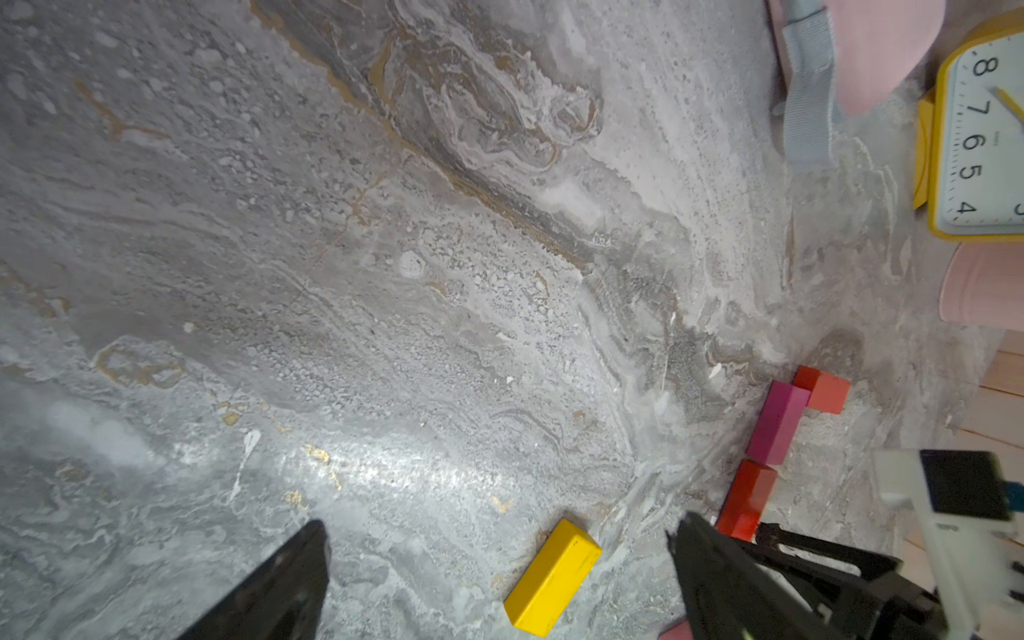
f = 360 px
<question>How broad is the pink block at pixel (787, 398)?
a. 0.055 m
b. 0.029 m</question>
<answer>b. 0.029 m</answer>
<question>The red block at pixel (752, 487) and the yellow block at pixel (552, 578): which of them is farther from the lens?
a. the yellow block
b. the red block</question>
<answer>b. the red block</answer>
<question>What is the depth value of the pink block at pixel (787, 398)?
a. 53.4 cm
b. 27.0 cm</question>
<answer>b. 27.0 cm</answer>
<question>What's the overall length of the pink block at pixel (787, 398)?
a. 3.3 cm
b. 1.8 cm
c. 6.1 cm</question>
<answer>c. 6.1 cm</answer>
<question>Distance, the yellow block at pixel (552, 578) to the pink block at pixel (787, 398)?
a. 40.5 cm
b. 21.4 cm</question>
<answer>b. 21.4 cm</answer>
